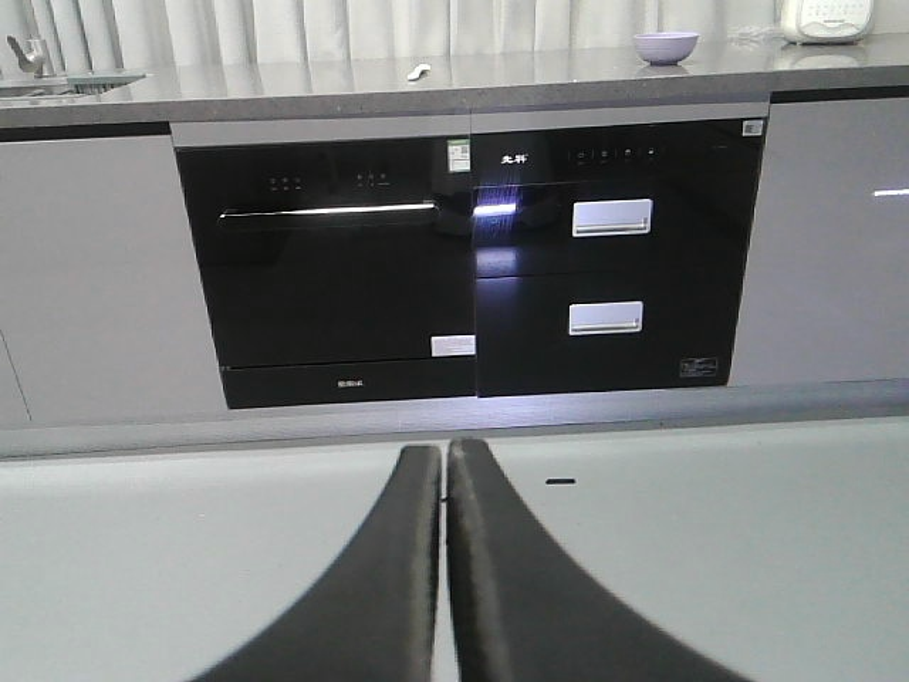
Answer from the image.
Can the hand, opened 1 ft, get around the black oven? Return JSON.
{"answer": false}

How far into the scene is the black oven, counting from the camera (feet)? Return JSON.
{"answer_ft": 4.9}

